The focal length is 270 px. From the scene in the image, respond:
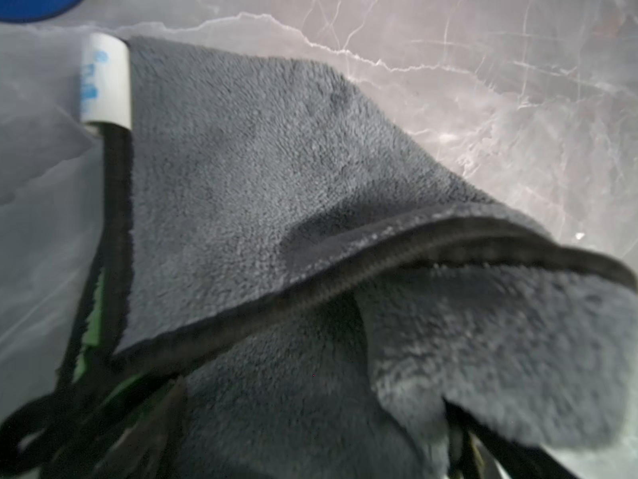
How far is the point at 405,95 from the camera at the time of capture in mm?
140

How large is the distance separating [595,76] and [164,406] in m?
0.28

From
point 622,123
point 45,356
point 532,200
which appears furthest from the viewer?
point 622,123

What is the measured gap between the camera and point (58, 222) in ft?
0.34

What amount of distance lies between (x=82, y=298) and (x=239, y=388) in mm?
65

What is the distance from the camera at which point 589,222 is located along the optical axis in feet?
0.48

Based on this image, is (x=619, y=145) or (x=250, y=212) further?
(x=619, y=145)

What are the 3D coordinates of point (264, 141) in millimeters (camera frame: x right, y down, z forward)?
(-22, -37, 108)

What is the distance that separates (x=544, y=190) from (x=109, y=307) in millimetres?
207

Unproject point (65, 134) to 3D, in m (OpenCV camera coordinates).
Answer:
(-0.101, -0.039, 0.108)

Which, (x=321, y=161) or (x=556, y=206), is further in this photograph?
(x=556, y=206)

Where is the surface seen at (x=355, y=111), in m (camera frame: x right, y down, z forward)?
(0.016, -0.054, 0.120)

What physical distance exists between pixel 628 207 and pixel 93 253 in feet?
0.89

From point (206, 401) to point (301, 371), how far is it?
35mm

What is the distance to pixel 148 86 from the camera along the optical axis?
0.11 metres

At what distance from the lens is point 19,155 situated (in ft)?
0.34

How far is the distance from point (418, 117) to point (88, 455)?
6.62 inches

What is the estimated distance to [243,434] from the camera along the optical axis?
0.09m

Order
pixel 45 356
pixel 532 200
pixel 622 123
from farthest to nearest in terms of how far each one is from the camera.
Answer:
1. pixel 622 123
2. pixel 532 200
3. pixel 45 356

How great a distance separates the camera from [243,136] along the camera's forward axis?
10.8cm

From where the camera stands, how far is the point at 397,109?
13.7 centimetres

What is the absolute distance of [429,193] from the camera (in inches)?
4.43

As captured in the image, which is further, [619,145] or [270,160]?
[619,145]
